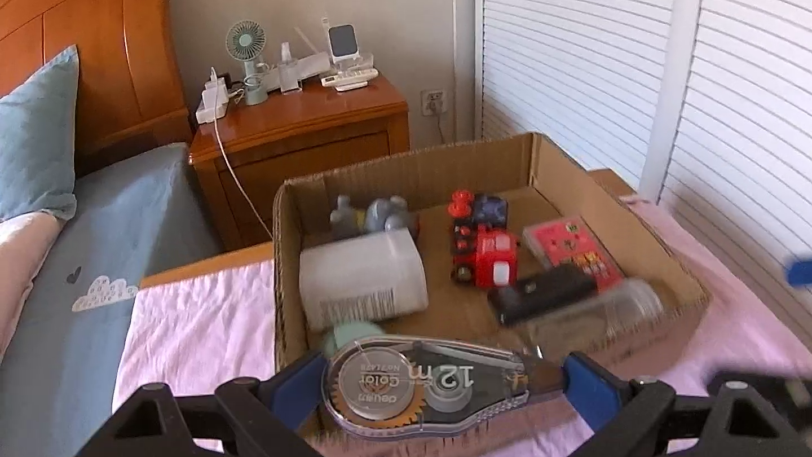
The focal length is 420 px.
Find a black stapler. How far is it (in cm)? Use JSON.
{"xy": [542, 299], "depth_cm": 27.2}
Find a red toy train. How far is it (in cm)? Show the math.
Pixel: (485, 245)
Edges: (451, 240), (513, 237)
Span in pixels = √((513 − 451)² + (240 − 237)²) = 62 px
Actual span ≈ 4.7 cm
Distance = focal length × actual span ÷ span in pixels = 420 × 4.7 ÷ 62 = 31.8 cm
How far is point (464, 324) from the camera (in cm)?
29.1
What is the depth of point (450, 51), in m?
1.188
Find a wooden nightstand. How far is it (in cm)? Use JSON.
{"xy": [305, 127], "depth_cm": 77.7}
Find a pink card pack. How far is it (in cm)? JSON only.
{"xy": [573, 245], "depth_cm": 32.5}
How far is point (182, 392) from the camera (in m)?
0.261
